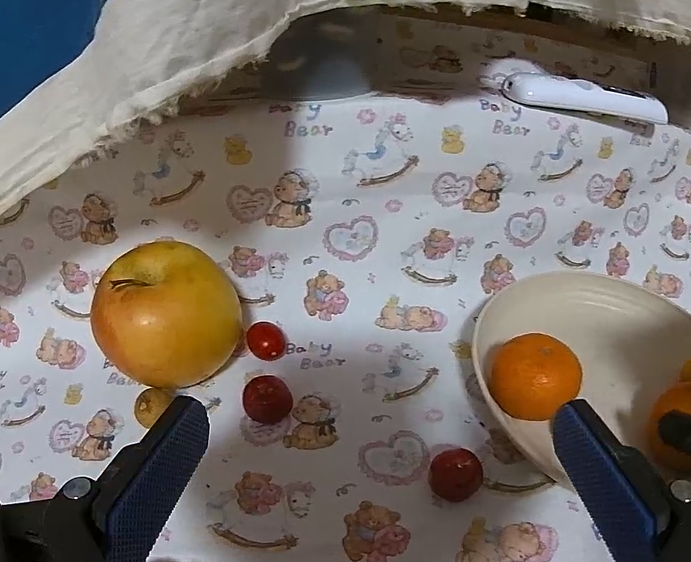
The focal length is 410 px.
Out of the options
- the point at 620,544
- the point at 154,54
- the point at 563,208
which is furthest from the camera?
the point at 563,208

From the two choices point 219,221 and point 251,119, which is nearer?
point 251,119

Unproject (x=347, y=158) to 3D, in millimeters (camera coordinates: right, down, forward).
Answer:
(0, -74, 243)

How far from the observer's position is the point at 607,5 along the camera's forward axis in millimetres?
203

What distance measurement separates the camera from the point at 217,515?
0.557 ft

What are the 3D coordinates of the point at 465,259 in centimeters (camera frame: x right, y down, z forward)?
(8.8, -1.6, 29.6)

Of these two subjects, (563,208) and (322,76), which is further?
(563,208)

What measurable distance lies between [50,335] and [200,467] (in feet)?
0.563

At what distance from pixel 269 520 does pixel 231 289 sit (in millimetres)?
131

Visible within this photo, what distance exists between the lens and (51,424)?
20.6 cm

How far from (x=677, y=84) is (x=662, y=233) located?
0.502ft

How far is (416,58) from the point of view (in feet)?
1.016

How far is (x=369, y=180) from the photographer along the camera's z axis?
25.2 centimetres

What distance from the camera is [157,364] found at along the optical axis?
0.197m

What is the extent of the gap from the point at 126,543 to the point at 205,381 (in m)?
0.189

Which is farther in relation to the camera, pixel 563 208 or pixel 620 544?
pixel 563 208

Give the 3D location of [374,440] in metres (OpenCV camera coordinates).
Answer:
(0.015, 0.084, 0.207)

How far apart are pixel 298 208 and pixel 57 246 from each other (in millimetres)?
176

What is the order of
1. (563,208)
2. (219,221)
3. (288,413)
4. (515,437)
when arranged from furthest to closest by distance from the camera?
(563,208) → (219,221) → (288,413) → (515,437)

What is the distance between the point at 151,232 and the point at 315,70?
14.6 cm

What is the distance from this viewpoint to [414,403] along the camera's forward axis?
22.7 cm

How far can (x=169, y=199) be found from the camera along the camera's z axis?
0.240 metres

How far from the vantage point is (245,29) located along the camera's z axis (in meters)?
0.121
